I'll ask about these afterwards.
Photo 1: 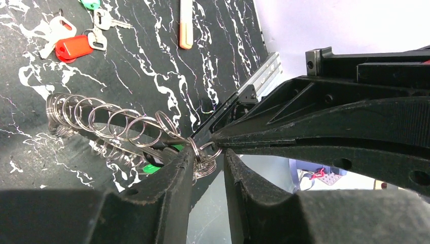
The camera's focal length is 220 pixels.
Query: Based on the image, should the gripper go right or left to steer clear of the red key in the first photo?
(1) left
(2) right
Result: 2
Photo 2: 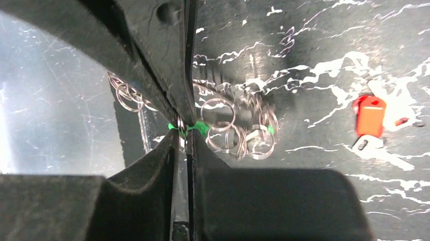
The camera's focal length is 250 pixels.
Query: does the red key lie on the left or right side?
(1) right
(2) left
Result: 1
